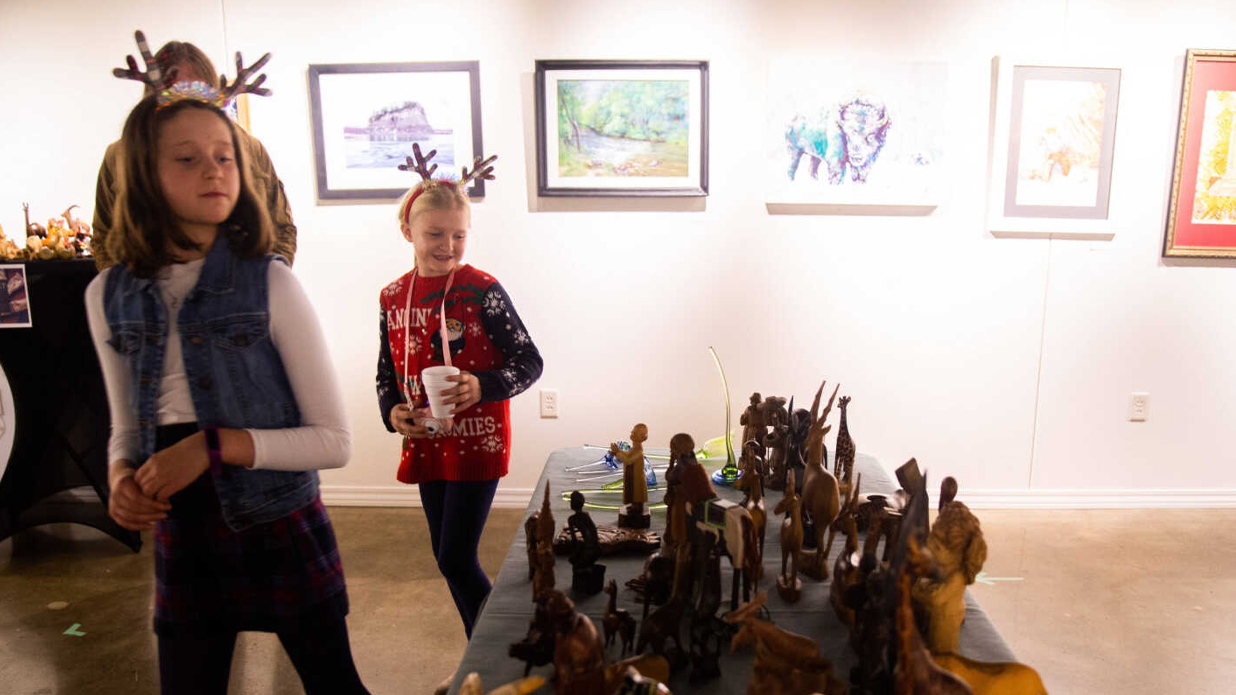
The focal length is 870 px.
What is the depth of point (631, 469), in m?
2.00
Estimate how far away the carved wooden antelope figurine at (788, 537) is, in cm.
162.0
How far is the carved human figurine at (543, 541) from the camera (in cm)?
152.8
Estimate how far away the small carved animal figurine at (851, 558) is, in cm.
146.4
